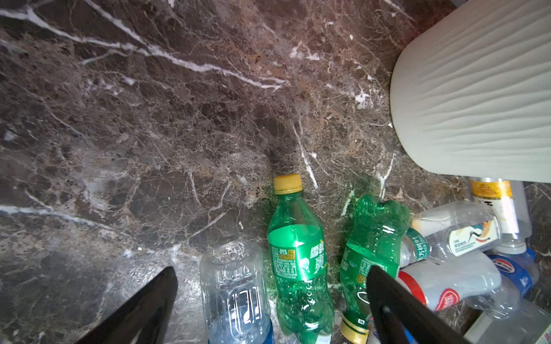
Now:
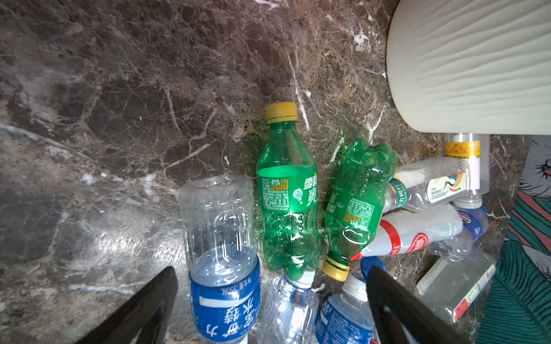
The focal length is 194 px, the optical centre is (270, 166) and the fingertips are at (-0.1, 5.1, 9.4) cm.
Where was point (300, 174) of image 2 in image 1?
[306, 243]
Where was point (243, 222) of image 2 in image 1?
[255, 294]
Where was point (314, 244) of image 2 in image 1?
[325, 310]
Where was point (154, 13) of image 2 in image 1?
[180, 114]
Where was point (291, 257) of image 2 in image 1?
[303, 323]
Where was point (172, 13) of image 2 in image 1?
[194, 111]
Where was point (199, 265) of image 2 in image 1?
[216, 332]
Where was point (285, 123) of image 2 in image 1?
[290, 194]
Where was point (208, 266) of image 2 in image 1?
[223, 334]
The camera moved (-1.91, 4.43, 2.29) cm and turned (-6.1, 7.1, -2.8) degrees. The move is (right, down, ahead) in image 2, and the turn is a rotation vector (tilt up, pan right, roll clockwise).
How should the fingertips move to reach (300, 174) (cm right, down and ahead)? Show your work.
Same point in image 1: (306, 243)
Lens distortion: small, but non-square pixels can throw off triangulation
Depth ≈ 17.3 cm
Right of the camera = (x - centre x) * depth / focal length = (300 - 270) * 17.3 / 194 = 2.7 cm
Down from the camera = (y - centre y) * depth / focal length = (174 - 166) * 17.3 / 194 = 0.7 cm
From the fingertips = (right, down, depth) - fingertips = (2.7, 0.7, 17.3) - (-0.1, 5.1, 9.4) = (2.8, -4.4, 7.9) cm
Between the fingers? no
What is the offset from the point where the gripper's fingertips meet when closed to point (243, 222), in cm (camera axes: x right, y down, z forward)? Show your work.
Same point in image 1: (255, 294)
Lens distortion: small, but non-square pixels can throw off triangulation
Depth ≈ 15.5 cm
Right of the camera ≈ -2.1 cm
Down from the camera ≈ 4.2 cm
From the fingertips = (right, down, depth) - fingertips = (-2.1, 4.2, 15.5) - (-0.1, 5.1, 9.4) = (-2.0, -0.9, 6.1) cm
Between the fingers? no
